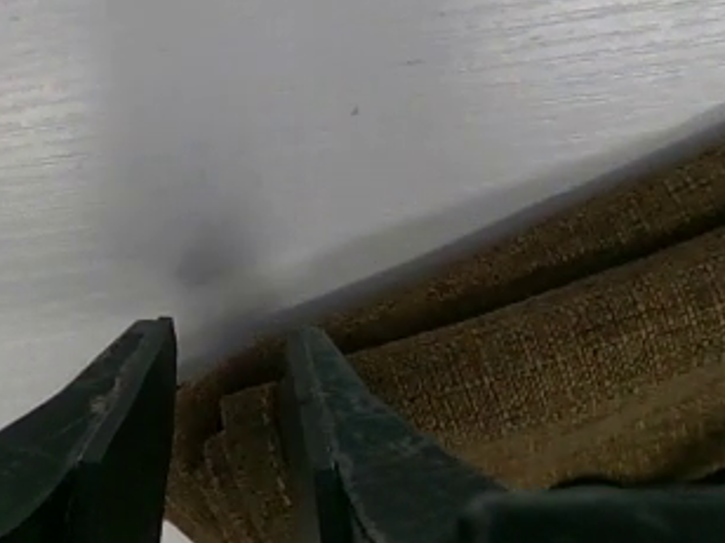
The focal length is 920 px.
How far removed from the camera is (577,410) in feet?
0.54

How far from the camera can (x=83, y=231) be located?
5.86 inches

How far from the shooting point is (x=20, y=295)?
0.508 feet

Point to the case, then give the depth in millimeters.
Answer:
(634,323), 157 millimeters

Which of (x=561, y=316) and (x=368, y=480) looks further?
(x=561, y=316)

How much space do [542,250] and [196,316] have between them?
0.06m

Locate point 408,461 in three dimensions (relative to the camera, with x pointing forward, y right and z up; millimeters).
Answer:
(90, 4, -18)

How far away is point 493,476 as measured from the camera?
17.1cm

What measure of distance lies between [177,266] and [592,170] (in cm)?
7.0

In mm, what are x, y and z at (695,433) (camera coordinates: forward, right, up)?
(174, 60, -29)

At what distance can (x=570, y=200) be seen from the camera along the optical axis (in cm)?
15.5

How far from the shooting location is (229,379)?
0.17m

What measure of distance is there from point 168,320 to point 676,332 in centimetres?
8.3

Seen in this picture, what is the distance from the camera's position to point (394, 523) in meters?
0.07

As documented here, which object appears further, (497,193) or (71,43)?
(497,193)

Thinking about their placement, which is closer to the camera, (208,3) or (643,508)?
(643,508)

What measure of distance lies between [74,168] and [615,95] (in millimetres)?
85

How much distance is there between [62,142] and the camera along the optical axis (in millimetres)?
139
